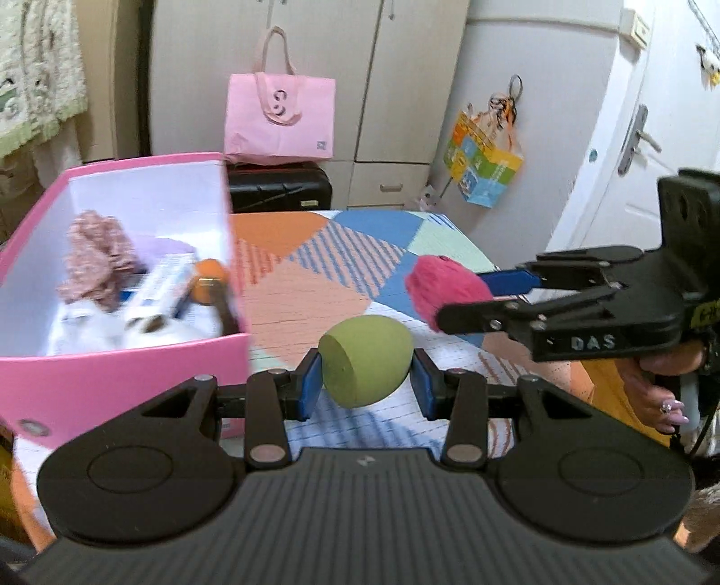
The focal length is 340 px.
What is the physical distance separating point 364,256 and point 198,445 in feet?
1.208

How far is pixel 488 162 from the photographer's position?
85.6 cm

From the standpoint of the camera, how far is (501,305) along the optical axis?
6.82 inches

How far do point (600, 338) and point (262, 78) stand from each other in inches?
38.85

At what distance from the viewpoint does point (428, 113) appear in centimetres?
114.3

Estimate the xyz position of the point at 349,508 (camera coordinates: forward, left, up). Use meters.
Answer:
(0.044, 0.002, -0.037)

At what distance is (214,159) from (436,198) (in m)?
1.071

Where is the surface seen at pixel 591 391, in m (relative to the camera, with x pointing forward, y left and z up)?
(0.300, -0.257, -0.129)

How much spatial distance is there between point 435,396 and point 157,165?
37.3 cm

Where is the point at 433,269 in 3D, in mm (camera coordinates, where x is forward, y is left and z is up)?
(220, -46, 6)

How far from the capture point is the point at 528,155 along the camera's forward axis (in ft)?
2.734

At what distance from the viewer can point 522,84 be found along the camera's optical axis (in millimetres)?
807

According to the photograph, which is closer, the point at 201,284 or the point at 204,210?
the point at 201,284

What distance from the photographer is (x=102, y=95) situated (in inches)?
28.27

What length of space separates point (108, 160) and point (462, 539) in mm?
1295

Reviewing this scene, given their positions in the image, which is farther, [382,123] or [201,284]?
[382,123]

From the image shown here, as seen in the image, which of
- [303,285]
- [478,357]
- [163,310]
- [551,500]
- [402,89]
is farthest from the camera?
[402,89]

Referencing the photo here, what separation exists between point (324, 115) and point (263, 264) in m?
0.690

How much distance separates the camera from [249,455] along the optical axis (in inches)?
2.37

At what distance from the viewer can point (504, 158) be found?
0.840m

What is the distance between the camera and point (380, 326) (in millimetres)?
137

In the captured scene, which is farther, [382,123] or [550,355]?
[382,123]

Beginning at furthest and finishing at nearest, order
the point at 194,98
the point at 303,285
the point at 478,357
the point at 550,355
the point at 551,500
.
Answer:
the point at 194,98
the point at 303,285
the point at 478,357
the point at 550,355
the point at 551,500
